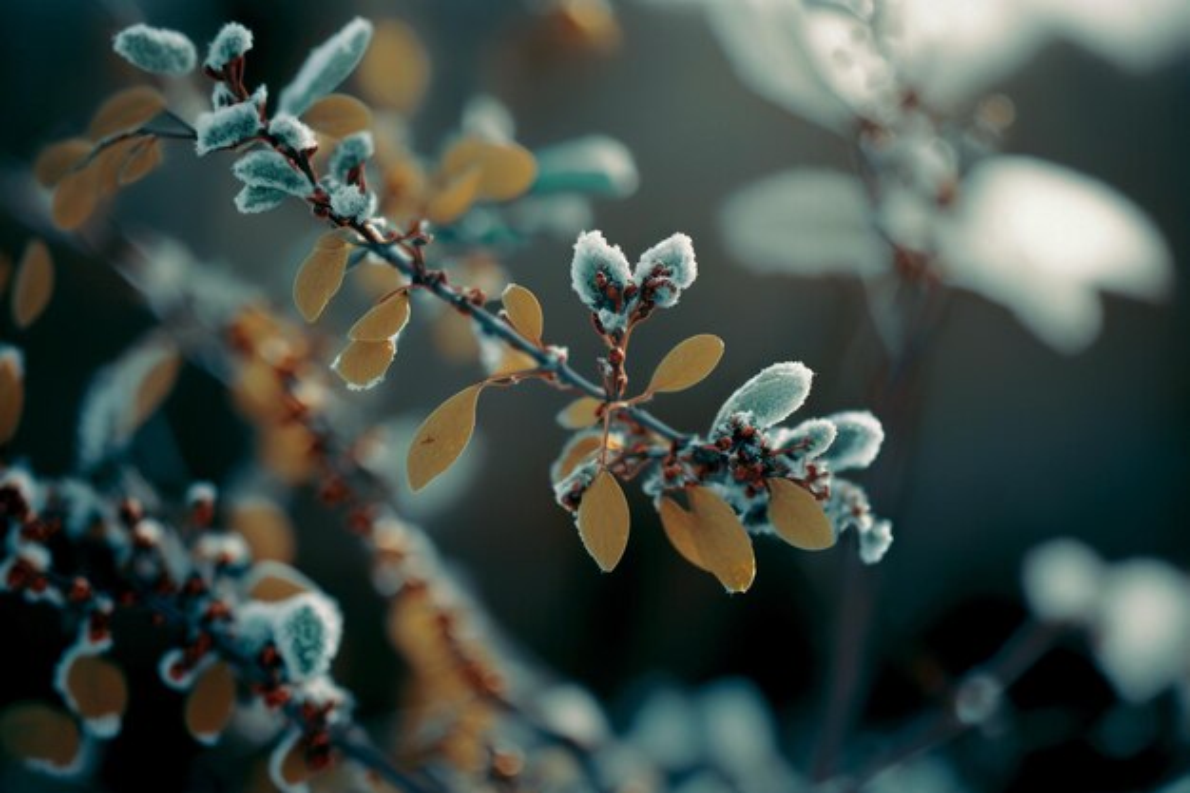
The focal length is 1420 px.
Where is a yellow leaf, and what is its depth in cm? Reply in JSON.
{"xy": [441, 438], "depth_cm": 21.6}
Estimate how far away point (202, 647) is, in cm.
25.8
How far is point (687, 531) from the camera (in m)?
0.221
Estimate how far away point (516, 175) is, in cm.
26.8
